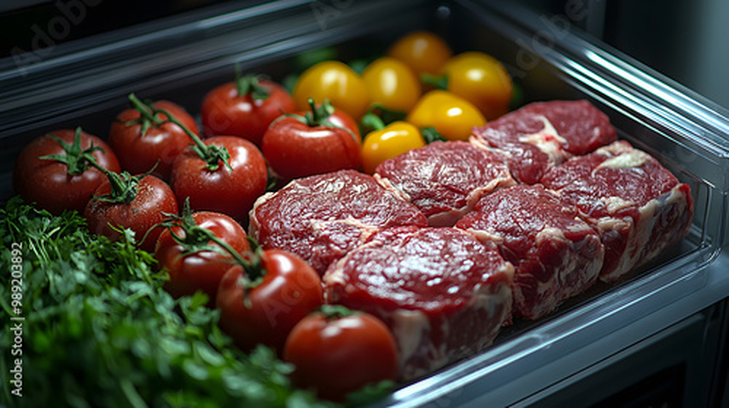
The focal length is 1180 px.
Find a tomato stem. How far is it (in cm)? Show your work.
Location: (220, 246)
Opposite edges: (166, 214), (263, 277)
Span in pixels = sqrt((263 - 166)**2 + (277 - 214)**2) = 116 px
Actual span ~ 6.0 cm
Depth = focal length * actual span / span in pixels = 1180 * 6.0 / 116 = 61.0 cm
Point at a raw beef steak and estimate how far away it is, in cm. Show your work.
Location: (426, 292)
Opposite edges: (330, 267), (509, 314)
Span in pixels = sqrt((509 - 330)**2 + (314 - 267)**2) = 185 px
Actual span ~ 9.6 cm
Depth = focal length * actual span / span in pixels = 1180 * 9.6 / 185 = 61.2 cm
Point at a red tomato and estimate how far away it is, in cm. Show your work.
Location: (341, 353)
Opposite edges: (283, 354), (397, 353)
Span in pixels = sqrt((397 - 283)**2 + (354 - 353)**2) = 114 px
Actual span ~ 5.4 cm
Depth = focal length * actual span / span in pixels = 1180 * 5.4 / 114 = 55.9 cm
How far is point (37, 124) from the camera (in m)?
0.727
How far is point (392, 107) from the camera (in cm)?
80.8
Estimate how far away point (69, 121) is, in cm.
73.9
